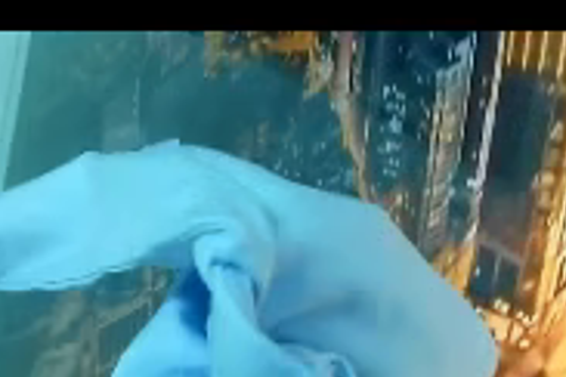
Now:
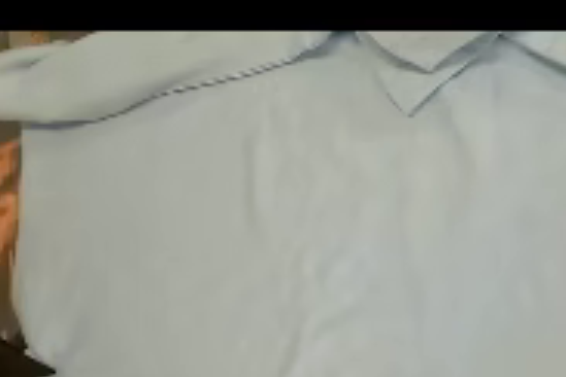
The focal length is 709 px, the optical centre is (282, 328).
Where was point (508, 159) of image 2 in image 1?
out of view
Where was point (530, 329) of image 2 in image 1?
out of view
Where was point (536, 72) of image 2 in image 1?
out of view
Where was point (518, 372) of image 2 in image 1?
out of view
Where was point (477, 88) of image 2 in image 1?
out of view
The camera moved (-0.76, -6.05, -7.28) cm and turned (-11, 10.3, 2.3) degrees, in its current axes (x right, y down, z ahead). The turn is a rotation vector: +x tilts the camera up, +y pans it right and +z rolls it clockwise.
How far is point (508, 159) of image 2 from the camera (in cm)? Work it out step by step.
Same point in image 1: out of view, so can't triangulate
Depth by eye ≈ 40.8 cm
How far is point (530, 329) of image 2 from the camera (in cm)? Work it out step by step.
Same point in image 1: out of view, so can't triangulate
Depth by eye ≈ 39.9 cm
